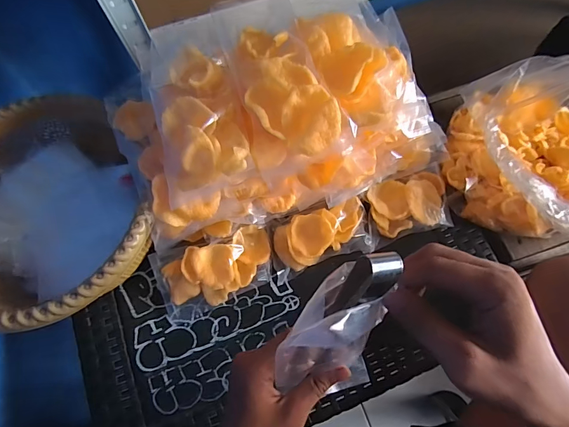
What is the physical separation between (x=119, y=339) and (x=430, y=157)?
475mm

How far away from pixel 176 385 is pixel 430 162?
1.430 feet

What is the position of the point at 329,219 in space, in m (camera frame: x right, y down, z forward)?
(0.057, 0.008, 0.464)

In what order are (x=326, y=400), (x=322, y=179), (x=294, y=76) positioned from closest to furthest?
(x=294, y=76)
(x=322, y=179)
(x=326, y=400)

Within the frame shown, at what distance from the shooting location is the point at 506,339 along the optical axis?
0.211 meters

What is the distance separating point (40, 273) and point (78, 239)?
0.057 m

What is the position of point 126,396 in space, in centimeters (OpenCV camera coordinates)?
(-18.9, 21.8, 45.2)

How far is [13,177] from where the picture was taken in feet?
1.578

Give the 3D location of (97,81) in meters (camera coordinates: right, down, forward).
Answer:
(-0.486, -0.344, 0.966)

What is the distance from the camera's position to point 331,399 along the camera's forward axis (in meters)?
0.438

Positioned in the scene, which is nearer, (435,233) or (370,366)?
(370,366)

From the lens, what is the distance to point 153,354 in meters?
0.466

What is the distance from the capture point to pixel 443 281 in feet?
0.757

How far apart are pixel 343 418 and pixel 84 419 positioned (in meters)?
0.530

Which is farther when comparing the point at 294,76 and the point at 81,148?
the point at 81,148

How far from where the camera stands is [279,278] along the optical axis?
1.586 ft

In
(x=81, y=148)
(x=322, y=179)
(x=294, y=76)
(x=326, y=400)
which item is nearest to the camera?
(x=294, y=76)

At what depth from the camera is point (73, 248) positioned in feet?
1.581

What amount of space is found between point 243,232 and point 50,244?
0.246 metres

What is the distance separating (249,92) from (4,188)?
14.18 inches

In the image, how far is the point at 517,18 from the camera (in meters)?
1.041

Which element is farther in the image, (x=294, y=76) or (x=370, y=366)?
(x=370, y=366)

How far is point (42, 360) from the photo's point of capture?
50.4 centimetres
